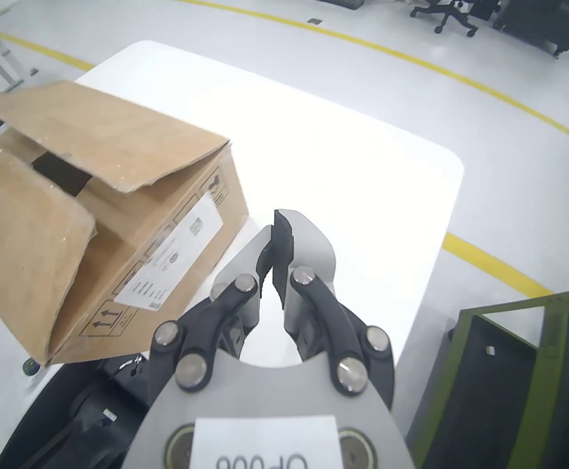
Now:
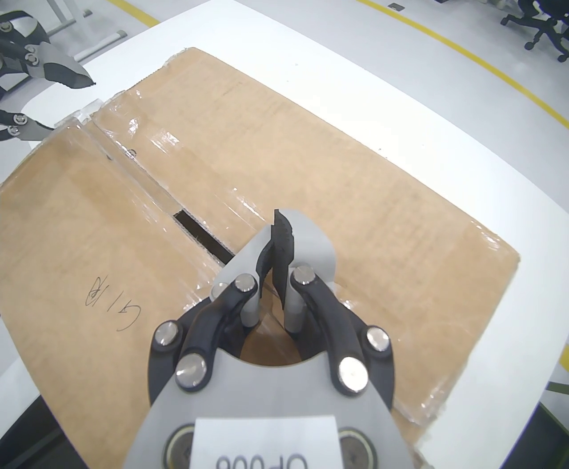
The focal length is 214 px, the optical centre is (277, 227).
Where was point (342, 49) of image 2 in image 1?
[272, 66]
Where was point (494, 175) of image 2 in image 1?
[364, 129]
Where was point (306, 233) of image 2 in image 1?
moved
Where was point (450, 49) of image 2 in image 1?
[368, 48]
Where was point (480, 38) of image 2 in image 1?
[393, 34]
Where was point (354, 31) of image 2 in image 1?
[281, 48]
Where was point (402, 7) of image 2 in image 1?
[319, 20]
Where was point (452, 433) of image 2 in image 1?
hidden
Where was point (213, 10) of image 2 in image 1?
[135, 51]
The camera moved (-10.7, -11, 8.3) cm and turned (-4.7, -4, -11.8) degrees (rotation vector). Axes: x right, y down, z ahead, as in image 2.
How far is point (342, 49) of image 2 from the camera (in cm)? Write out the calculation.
In image 1: (272, 66)
Lens distortion: too large to triangulate
Depth ≈ 137.0 cm
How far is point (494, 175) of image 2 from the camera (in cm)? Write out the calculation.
In image 1: (364, 129)
Lens distortion: too large to triangulate
Depth ≈ 32.3 cm
